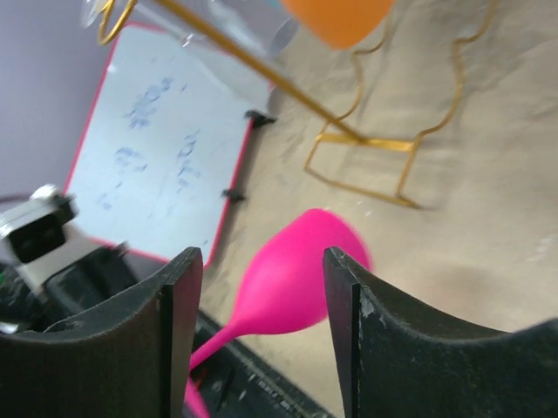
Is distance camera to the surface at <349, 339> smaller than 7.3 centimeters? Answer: no
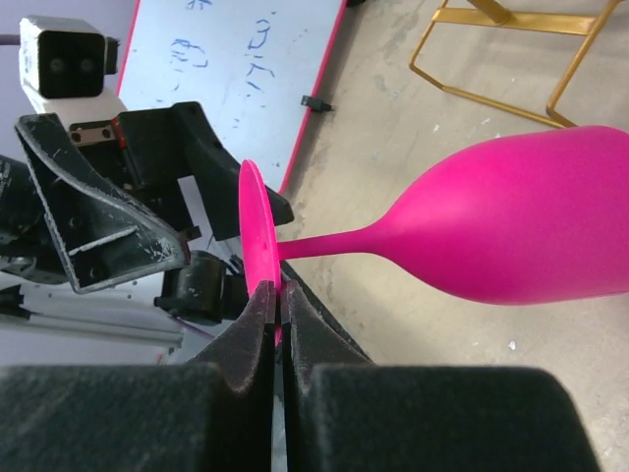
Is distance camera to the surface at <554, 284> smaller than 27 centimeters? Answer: yes
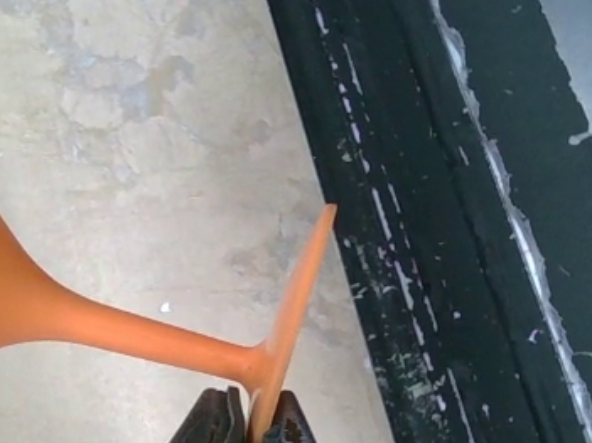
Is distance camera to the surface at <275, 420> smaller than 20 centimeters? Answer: yes
